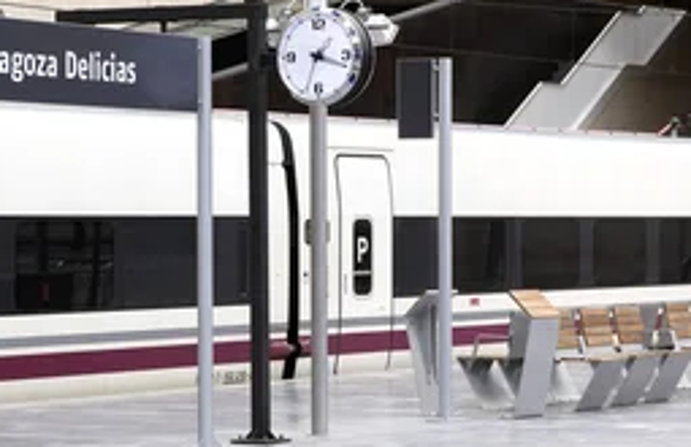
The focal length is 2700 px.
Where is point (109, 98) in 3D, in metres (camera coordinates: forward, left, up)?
(15.25, 1.33, 0.70)

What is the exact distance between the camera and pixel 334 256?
79.6 ft

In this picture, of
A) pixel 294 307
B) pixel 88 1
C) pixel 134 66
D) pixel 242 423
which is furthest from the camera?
pixel 88 1

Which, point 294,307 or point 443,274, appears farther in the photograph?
point 294,307

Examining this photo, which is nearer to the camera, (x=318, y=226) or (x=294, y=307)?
(x=318, y=226)

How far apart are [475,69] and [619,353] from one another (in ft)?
58.7

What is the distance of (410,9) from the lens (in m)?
35.6

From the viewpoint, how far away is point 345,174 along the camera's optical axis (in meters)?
24.4

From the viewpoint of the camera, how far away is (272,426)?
1791 cm

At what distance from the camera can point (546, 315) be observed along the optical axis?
19.1 meters

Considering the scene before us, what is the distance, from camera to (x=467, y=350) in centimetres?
2622

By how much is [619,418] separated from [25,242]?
4.80 metres

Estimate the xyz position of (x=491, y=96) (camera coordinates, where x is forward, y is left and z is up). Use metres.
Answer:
(37.92, -2.05, 1.79)

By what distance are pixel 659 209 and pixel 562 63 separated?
35.8 ft

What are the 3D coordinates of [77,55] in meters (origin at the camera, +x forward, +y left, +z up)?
(14.97, 1.48, 0.93)

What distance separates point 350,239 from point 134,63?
9053 mm

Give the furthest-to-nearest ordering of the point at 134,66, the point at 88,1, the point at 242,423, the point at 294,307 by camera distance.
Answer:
the point at 88,1 > the point at 294,307 > the point at 242,423 > the point at 134,66

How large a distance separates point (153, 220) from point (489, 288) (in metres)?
5.76

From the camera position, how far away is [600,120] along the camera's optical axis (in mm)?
41320

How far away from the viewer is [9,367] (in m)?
20.3

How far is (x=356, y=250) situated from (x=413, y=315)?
5.16 m

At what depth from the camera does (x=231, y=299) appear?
22763 mm

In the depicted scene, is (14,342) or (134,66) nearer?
(134,66)
